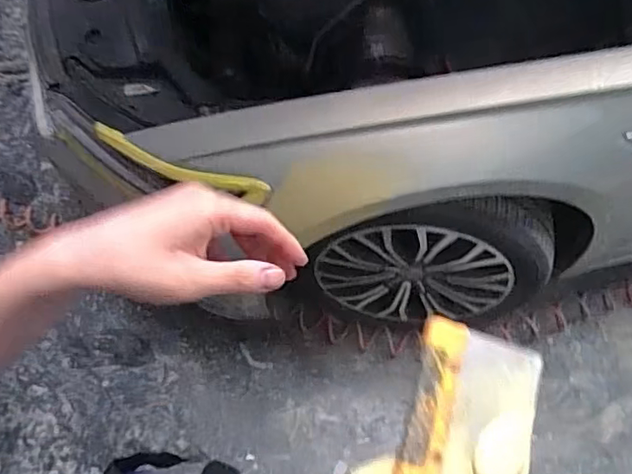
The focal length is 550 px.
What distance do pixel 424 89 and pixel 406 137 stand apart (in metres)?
0.09

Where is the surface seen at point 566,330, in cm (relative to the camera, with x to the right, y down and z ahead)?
(78.4, 29.5, 165.3)

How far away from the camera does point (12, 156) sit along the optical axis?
2.11 m

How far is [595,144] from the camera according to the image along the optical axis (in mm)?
1005

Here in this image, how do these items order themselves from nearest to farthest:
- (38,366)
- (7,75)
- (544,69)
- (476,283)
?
1. (544,69)
2. (476,283)
3. (38,366)
4. (7,75)

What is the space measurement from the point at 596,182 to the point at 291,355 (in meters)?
0.97

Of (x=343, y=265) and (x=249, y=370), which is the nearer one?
(x=343, y=265)

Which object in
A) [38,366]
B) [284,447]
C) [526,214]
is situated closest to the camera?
[526,214]

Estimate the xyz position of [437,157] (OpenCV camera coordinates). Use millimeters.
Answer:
(215, -136, 965)

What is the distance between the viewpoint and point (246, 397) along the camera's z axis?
1.59 meters

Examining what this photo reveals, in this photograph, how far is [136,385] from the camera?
1619 millimetres

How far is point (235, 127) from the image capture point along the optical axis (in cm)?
99.9

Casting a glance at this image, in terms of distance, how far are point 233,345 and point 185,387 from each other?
186 mm

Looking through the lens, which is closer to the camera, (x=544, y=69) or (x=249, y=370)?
(x=544, y=69)

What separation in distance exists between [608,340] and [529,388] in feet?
4.55

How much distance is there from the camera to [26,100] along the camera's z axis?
225.0cm

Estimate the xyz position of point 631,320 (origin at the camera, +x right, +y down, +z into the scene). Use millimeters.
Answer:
(1016, 270, 1696)

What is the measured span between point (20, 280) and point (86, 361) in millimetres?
1455

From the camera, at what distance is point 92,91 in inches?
45.02

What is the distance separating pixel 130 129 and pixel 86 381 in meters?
0.91

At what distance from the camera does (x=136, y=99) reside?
115.9 centimetres

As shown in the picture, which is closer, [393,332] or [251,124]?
[251,124]

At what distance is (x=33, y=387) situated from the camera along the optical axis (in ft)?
5.35
